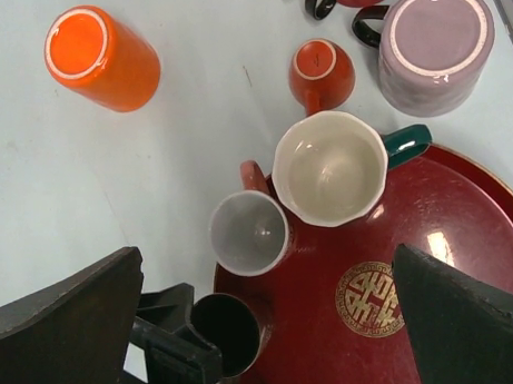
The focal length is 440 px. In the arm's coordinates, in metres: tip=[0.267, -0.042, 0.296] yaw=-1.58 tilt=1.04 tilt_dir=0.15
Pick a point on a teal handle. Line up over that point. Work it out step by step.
Teal handle: pixel (407, 144)
Going straight down, the gripper lands at: (346, 256)
Error right in the picture ≈ 0.056 m
Error up in the picture ≈ 0.080 m
Picture right, in the arm's axes = (cos(yaw), sin(yaw)) = (cos(-1.58), sin(-1.58)) = (-0.009, -1.000)
Picture up, in the arm's axes = (-sin(yaw), cos(yaw)) = (1.000, -0.009)
Move = error right · picture right + error up · picture up = 0.056 · (-0.009, -1.000) + 0.080 · (1.000, -0.009) = (0.079, -0.057) m
Target = tip + move = (0.267, -0.042) + (0.079, -0.057) = (0.346, -0.099) m
Length of the move = √(0.079² + (-0.057)²) = 0.097 m
Lined up before the move (within 0.02 m)? 0.097 ≥ 0.02, so no
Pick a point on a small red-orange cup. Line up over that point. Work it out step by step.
Small red-orange cup: pixel (321, 74)
Going straight down, the gripper lands at: (346, 256)
Error right in the picture ≈ -0.011 m
Error up in the picture ≈ 0.158 m
Picture right, in the arm's axes = (cos(yaw), sin(yaw)) = (cos(-1.58), sin(-1.58)) = (-0.009, -1.000)
Picture up, in the arm's axes = (-sin(yaw), cos(yaw)) = (1.000, -0.009)
Move = error right · picture right + error up · picture up = -0.011 · (-0.009, -1.000) + 0.158 · (1.000, -0.009) = (0.158, 0.010) m
Target = tip + move = (0.267, -0.042) + (0.158, 0.010) = (0.425, -0.032) m
Length of the move = √(0.158² + 0.010²) = 0.158 m
Lined up before the move (within 0.02 m)? 0.158 ≥ 0.02, so no
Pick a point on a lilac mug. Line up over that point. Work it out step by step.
Lilac mug: pixel (434, 48)
Going straight down, the gripper lands at: (346, 256)
Error right in the picture ≈ 0.080 m
Error up in the picture ≈ 0.155 m
Picture right, in the arm's axes = (cos(yaw), sin(yaw)) = (cos(-1.58), sin(-1.58)) = (-0.009, -1.000)
Picture up, in the arm's axes = (-sin(yaw), cos(yaw)) = (1.000, -0.009)
Move = error right · picture right + error up · picture up = 0.080 · (-0.009, -1.000) + 0.155 · (1.000, -0.009) = (0.154, -0.081) m
Target = tip + move = (0.267, -0.042) + (0.154, -0.081) = (0.421, -0.123) m
Length of the move = √(0.154² + (-0.081)²) = 0.174 m
Lined up before the move (within 0.02 m)? 0.174 ≥ 0.02, so no
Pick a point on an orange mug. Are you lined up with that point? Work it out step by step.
Orange mug: pixel (100, 58)
Going straight down, the gripper lands at: (346, 256)
Error right in the picture ≈ -0.213 m
Error up in the picture ≈ 0.183 m
Picture right, in the arm's axes = (cos(yaw), sin(yaw)) = (cos(-1.58), sin(-1.58)) = (-0.009, -1.000)
Picture up, in the arm's axes = (-sin(yaw), cos(yaw)) = (1.000, -0.009)
Move = error right · picture right + error up · picture up = -0.213 · (-0.009, -1.000) + 0.183 · (1.000, -0.009) = (0.185, 0.211) m
Target = tip + move = (0.267, -0.042) + (0.185, 0.211) = (0.452, 0.169) m
Length of the move = √(0.185² + 0.211²) = 0.281 m
Lined up (within 0.02 m)? 0.281 ≥ 0.02, so no
